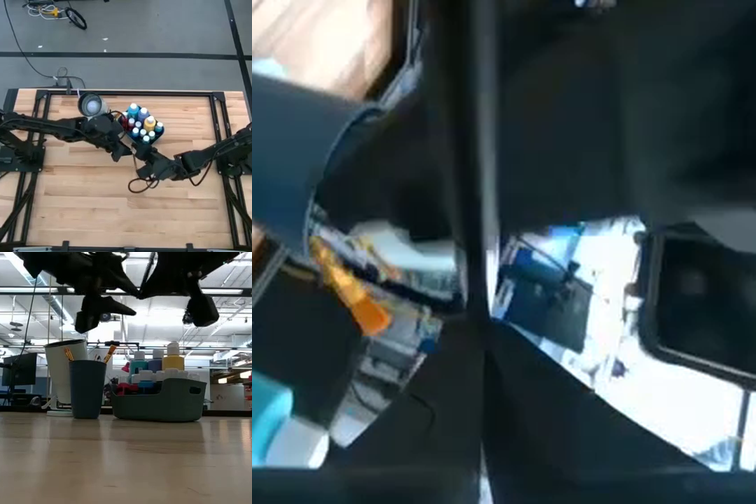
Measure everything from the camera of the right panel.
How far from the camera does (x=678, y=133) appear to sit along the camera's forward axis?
9.7 cm

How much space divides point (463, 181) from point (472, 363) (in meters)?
0.026

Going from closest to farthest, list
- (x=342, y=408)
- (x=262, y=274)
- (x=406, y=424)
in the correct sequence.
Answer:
(x=406, y=424) → (x=262, y=274) → (x=342, y=408)

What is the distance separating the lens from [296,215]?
10.15 inches

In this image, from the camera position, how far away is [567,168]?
0.091 meters

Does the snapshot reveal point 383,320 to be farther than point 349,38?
No

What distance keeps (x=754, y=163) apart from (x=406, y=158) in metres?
0.063

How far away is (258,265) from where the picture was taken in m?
0.487

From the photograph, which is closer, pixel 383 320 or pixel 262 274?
pixel 383 320

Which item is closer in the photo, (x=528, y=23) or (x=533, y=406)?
(x=533, y=406)

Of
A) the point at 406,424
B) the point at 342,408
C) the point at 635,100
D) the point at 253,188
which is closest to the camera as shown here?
the point at 406,424

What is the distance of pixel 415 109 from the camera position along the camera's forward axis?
11.4cm

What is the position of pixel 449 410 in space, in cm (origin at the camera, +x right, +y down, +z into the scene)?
(-0.7, 1.9, 6.9)

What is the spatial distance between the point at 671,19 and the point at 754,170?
33mm

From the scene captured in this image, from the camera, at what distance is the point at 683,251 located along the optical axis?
0.175 metres

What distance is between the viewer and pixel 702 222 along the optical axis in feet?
0.345

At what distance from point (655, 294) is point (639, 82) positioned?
101 millimetres

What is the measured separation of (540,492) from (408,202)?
64 millimetres

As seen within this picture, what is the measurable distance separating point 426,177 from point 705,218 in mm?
52

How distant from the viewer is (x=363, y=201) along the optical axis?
0.107m

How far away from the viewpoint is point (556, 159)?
0.296 feet

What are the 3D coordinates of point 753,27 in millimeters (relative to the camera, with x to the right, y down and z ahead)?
(39, -35, 98)

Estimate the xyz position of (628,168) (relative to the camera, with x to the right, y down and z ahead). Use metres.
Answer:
(0.019, -0.013, 0.092)
